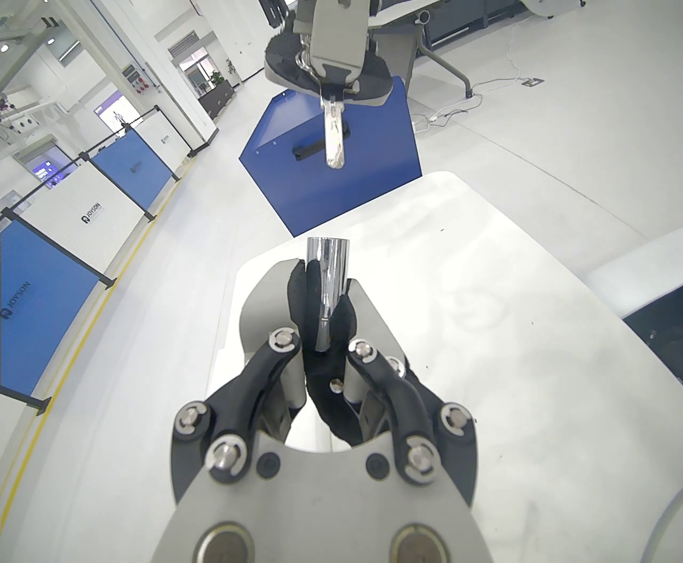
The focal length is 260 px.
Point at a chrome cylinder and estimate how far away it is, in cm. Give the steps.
Pixel: (328, 255)
Opposite edges: (320, 350), (328, 238)
Apparent span = sqrt((328 - 320)**2 + (350 - 238)**2) = 112 px
Physical span ~ 4.9 cm
Depth = focal length * physical span / apparent span = 260 * 4.9 / 112 = 11.4 cm
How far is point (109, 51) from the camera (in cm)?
369.0
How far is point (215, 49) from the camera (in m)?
5.421
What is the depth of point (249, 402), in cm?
6.9
